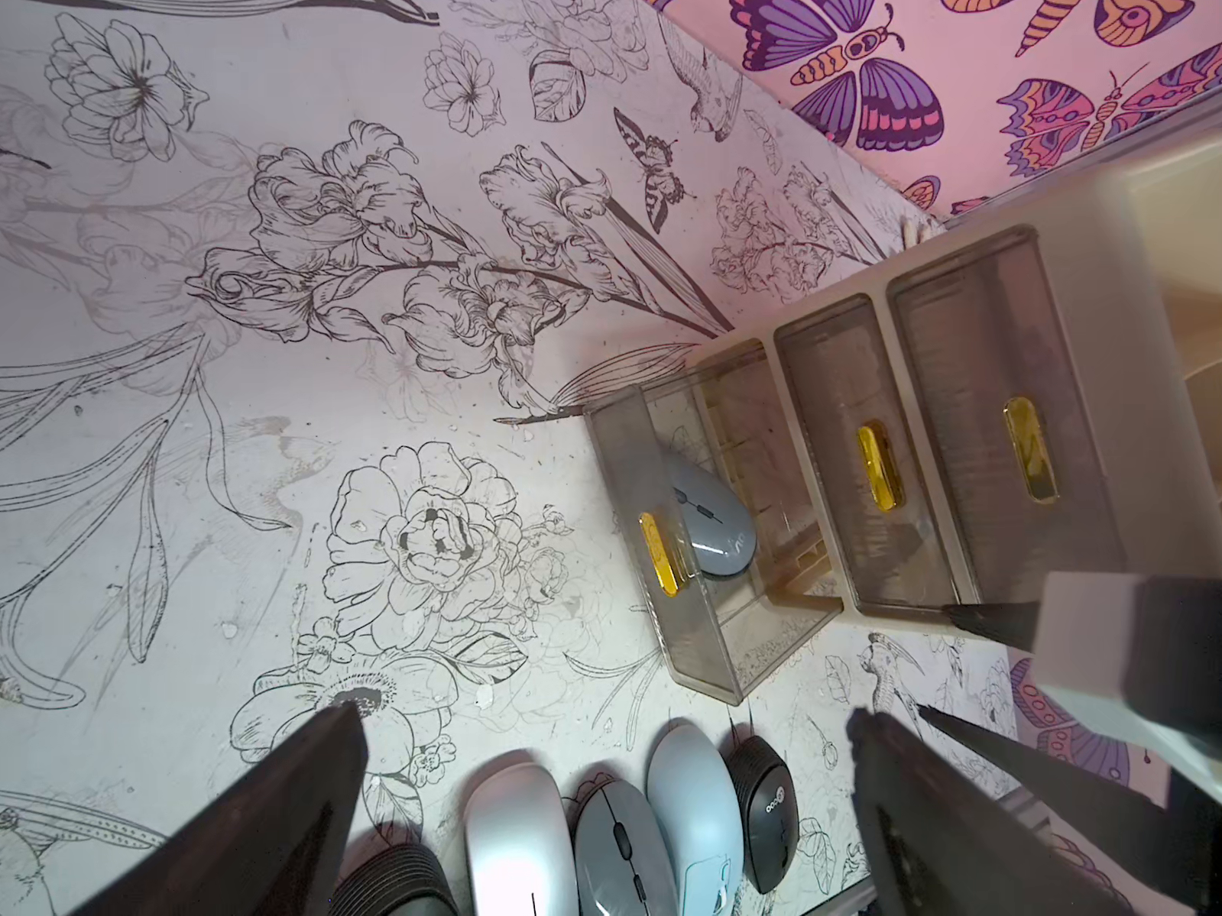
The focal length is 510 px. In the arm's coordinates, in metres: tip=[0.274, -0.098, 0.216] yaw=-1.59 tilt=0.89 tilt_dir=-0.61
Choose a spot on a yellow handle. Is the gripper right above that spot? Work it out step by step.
Yellow handle: at (649, 522)
Spot straight below the gripper: (377, 638)
Offset right in the picture ~ 0.143 m
Offset up in the picture ~ 0.060 m
Picture right, in the arm's axes = (cos(yaw), sin(yaw)) = (cos(-1.59), sin(-1.59)) = (-0.019, -1.000)
Picture up, in the arm's axes = (-sin(yaw), cos(yaw)) = (1.000, -0.019)
Move = offset right * picture right + offset up * picture up = 0.143 * (-0.019, -1.000) + 0.060 * (1.000, -0.019) = (0.057, -0.144) m
Target = tip + move = (0.274, -0.098) + (0.057, -0.144) = (0.331, -0.242) m
Distance to move = sqrt(0.057**2 + (-0.144)**2) = 0.155 m
Lined up (within 0.02 m)? 0.155 >= 0.02, so no
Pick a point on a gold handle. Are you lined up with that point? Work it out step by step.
Gold handle: at (873, 440)
Spot straight below the gripper: (377, 638)
Offset right in the picture ~ 0.218 m
Offset up in the picture ~ 0.097 m
Picture right, in the arm's axes = (cos(yaw), sin(yaw)) = (cos(-1.59), sin(-1.59)) = (-0.019, -1.000)
Picture up, in the arm's axes = (-sin(yaw), cos(yaw)) = (1.000, -0.019)
Move = offset right * picture right + offset up * picture up = 0.218 * (-0.019, -1.000) + 0.097 * (1.000, -0.019) = (0.093, -0.220) m
Target = tip + move = (0.274, -0.098) + (0.093, -0.220) = (0.367, -0.318) m
Distance to move = sqrt(0.093**2 + (-0.220)**2) = 0.239 m
Lined up (within 0.02 m)? 0.239 >= 0.02, so no
